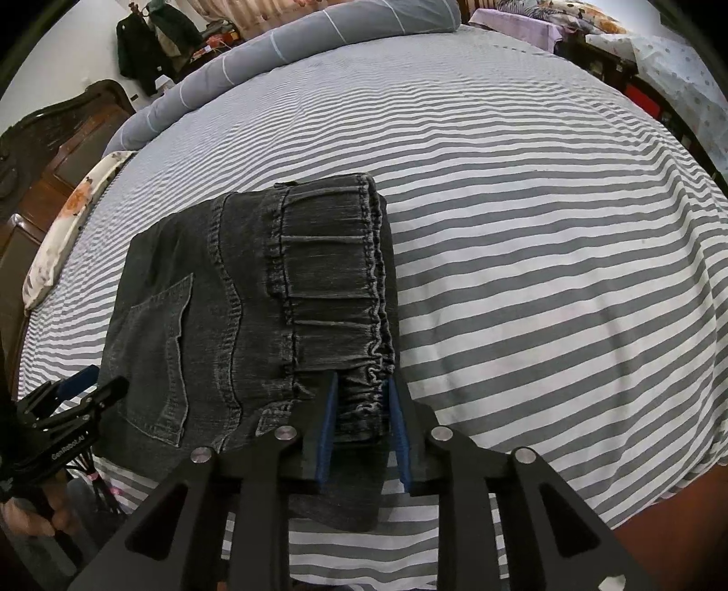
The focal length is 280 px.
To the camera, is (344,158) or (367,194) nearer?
(367,194)

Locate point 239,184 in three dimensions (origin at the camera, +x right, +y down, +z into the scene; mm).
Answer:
(-131, -132, 257)

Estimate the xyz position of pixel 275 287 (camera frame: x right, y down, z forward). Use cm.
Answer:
(-4.1, -1.0, 12.8)

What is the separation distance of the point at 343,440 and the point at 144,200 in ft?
1.647

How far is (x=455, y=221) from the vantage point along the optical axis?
17.1 centimetres

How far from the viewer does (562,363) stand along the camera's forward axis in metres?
0.118

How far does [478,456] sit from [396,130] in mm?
274

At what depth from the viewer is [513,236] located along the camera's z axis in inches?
6.13

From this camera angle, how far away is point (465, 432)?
4.76 inches

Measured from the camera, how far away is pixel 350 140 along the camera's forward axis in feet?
0.791

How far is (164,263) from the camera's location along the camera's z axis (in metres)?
0.181

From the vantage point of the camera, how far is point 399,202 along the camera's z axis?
0.615 ft

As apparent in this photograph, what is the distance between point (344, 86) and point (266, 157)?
0.683ft

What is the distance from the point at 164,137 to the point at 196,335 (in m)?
0.876

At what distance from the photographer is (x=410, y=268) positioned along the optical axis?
0.163 m

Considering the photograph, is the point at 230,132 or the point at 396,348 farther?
the point at 230,132

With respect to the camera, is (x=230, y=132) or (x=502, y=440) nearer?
(x=502, y=440)
